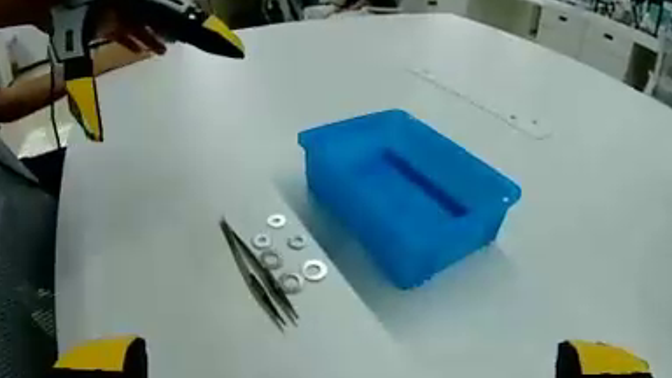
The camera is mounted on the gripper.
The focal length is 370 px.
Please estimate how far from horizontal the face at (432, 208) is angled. 1°
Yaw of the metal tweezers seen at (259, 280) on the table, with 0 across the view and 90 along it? 54°
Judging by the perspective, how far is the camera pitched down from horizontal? 38°
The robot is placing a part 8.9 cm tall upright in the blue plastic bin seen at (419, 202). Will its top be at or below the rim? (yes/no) No
